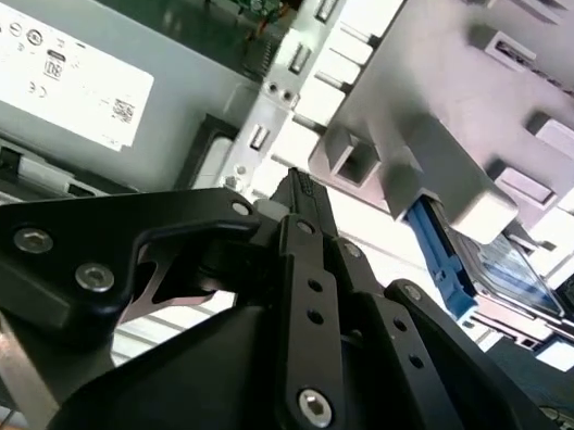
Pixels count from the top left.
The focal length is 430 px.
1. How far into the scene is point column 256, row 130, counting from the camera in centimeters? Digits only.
19.0
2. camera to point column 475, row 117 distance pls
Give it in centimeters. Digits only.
35.5
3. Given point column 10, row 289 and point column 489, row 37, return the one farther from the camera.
point column 489, row 37
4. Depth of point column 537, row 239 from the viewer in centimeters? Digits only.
42.4
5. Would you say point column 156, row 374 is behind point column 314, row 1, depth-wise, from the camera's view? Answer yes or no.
no
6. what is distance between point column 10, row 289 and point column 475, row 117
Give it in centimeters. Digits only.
36.1
